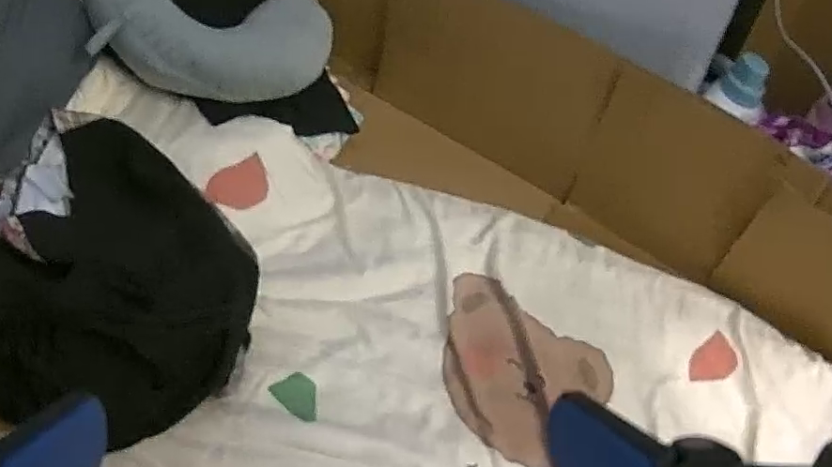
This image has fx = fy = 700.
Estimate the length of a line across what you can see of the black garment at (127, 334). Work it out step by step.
Actual size ≈ 23.3 cm
Edges: (19, 221), (196, 405)
Size in pixels = sqrt((196 - 19)^2 + (405 - 221)^2) = 255 px
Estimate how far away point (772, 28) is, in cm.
80.9
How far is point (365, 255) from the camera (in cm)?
76.0
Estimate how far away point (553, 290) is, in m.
0.753
